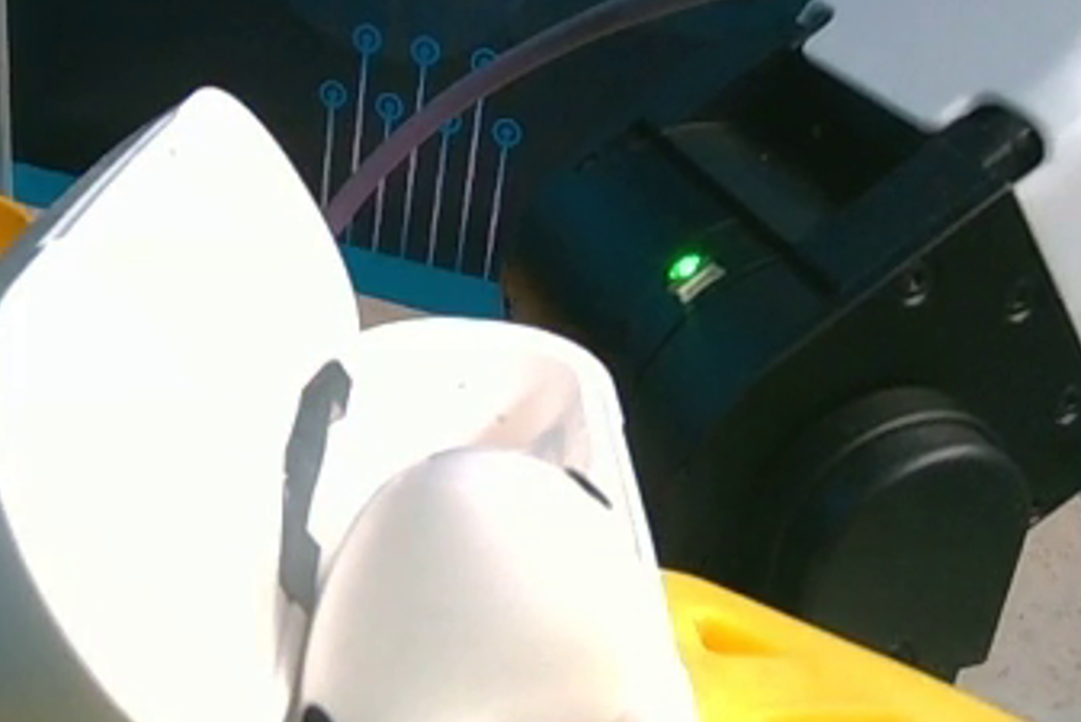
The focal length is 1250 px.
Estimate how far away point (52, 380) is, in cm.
6.0
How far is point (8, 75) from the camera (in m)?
0.828
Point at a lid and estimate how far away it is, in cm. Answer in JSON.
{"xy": [174, 309], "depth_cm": 7.1}
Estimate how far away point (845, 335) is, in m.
0.151
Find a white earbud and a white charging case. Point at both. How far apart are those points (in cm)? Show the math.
White earbud: at (476, 636), depth ≈ 6.2 cm
White charging case: at (62, 498), depth ≈ 5.7 cm
Offset in the image plane ≈ 2.1 cm
Depth offset = 6.2 - 5.7 = 0.5 cm
Straight-line distance = √(offset in the image plane² + depth offset²) = √(2.1² + 0.5²) = 2.2 cm
